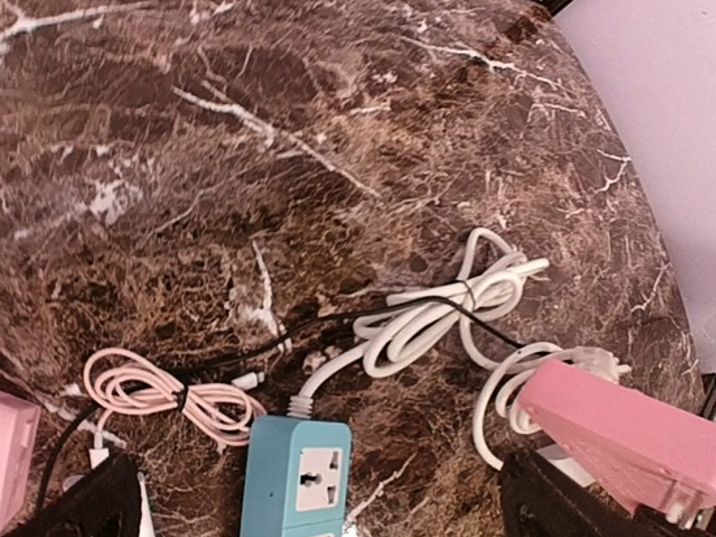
Q: Looking at the fingertips, which is closer: the pink triangular socket block located at 656,455 or the teal power strip?
A: the teal power strip
